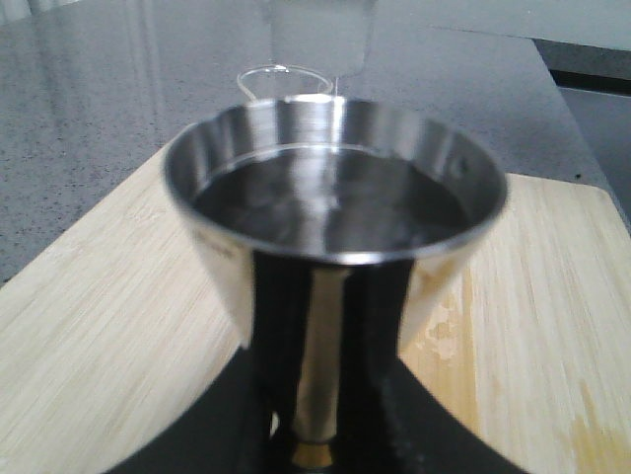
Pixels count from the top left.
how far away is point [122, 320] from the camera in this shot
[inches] 7.6
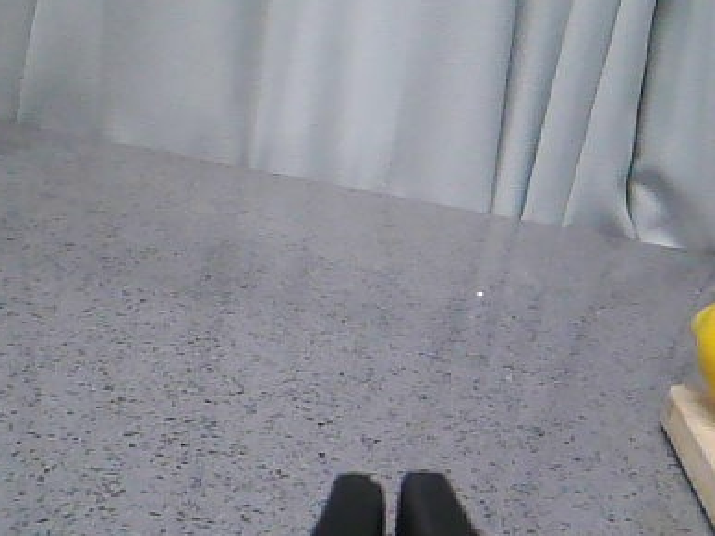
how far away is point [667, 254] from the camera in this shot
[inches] 27.0
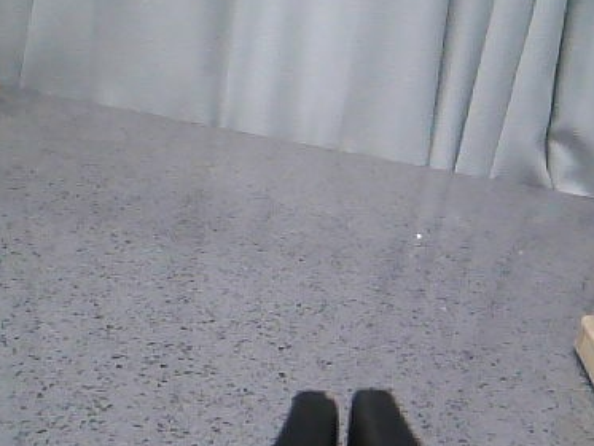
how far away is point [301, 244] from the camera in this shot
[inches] 18.8
